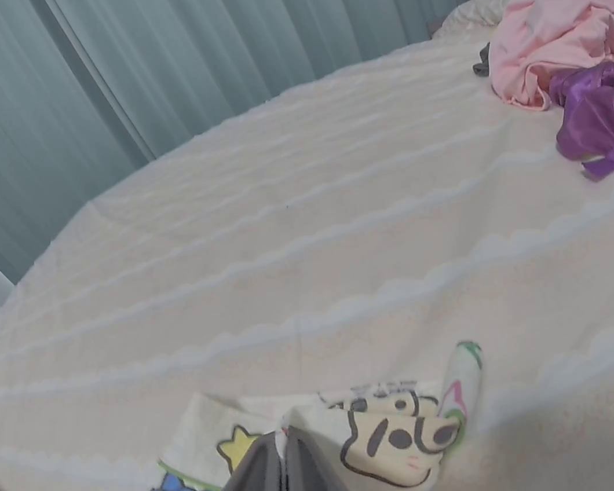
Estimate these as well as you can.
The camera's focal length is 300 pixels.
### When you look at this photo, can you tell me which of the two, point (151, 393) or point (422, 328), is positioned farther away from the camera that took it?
point (151, 393)

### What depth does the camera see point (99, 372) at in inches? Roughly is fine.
8

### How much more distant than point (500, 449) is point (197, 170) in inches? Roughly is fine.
19

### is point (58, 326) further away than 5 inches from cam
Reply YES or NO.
YES

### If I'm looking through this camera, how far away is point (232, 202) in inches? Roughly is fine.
14

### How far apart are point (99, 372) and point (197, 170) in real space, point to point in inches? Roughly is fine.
18

